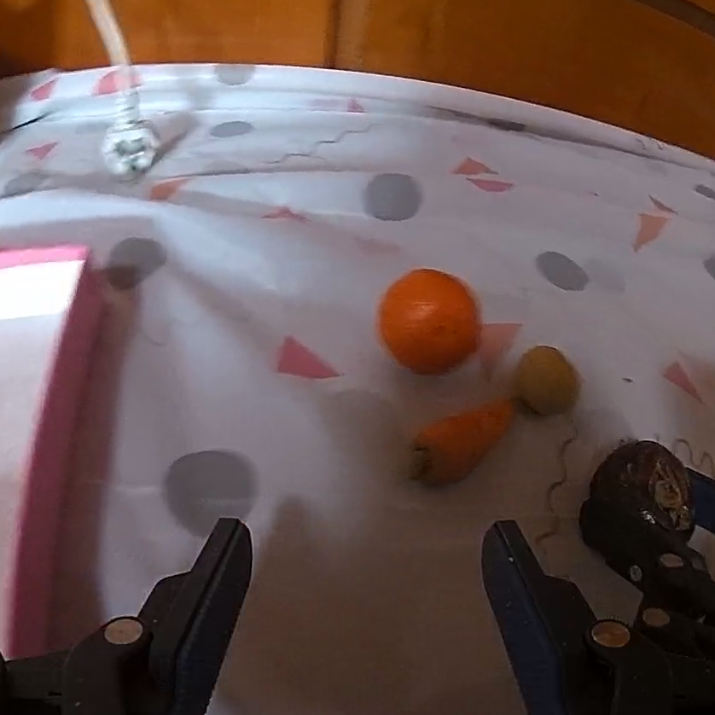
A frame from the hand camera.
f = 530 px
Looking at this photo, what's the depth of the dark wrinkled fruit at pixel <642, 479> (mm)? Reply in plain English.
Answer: From where the picture was taken, the dark wrinkled fruit at pixel <642, 479> is about 160 mm away.
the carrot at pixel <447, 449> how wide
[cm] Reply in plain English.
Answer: The carrot at pixel <447, 449> is roughly 1.9 cm across.
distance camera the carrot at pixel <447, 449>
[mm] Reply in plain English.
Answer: The carrot at pixel <447, 449> appears at a camera distance of 163 mm.
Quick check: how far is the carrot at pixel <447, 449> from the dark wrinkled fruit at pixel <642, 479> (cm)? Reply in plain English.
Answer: In the real scene, the carrot at pixel <447, 449> and the dark wrinkled fruit at pixel <642, 479> are separated by 7.0 cm, point to point.
